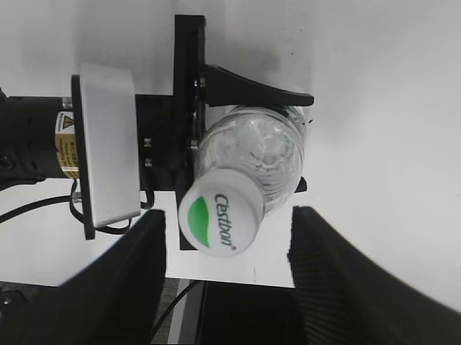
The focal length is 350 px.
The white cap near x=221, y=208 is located one centimetre from the end effector's fingertips.
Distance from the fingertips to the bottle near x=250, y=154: seven centimetres.
